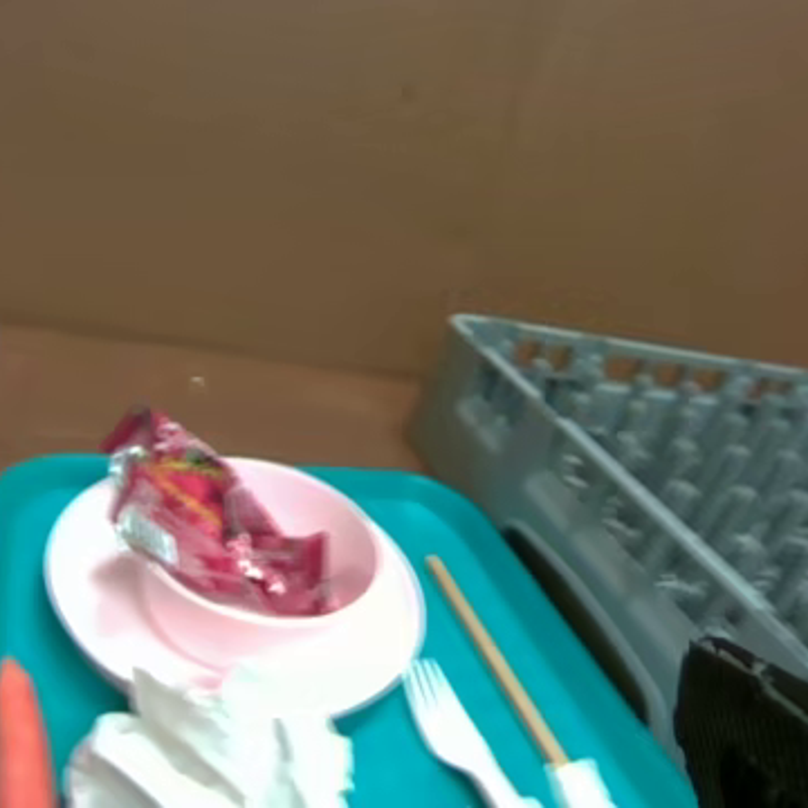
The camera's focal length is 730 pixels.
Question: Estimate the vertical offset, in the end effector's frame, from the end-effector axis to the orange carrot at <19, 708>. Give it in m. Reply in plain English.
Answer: For the arm to point straight at the orange carrot at <19, 708>, its up/down shift in the tool frame is 0.148 metres down.

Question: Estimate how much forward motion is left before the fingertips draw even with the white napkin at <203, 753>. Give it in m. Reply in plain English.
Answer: Counting only the direction the gripper points, the white napkin at <203, 753> is ahead of the jaw tips by 0.101 metres.

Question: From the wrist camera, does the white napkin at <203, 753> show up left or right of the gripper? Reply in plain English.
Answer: To grasp the white napkin at <203, 753>, the jaws have to slide left.

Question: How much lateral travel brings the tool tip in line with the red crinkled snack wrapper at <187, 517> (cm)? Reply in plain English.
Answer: To line the gripper up with the red crinkled snack wrapper at <187, 517>, it needs to move 6.7 centimetres to the left.

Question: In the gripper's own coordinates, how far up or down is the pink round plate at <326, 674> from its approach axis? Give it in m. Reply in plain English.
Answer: The up/down offset of the pink round plate at <326, 674> from the tool axis, in the tool frame, is 0.178 metres down.

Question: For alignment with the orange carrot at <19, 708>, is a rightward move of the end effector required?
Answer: no

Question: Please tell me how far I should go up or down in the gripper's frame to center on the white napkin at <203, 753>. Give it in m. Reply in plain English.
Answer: The TCP, moving up or down in the tool frame to center on the white napkin at <203, 753>, needs to go 0.144 metres down.

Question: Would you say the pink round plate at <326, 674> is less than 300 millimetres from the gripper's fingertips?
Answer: yes

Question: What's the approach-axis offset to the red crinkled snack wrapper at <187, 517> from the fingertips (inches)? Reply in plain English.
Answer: Moving straight along its axis, the tool tip reaches the level of the red crinkled snack wrapper at <187, 517> after 8.4 inches.

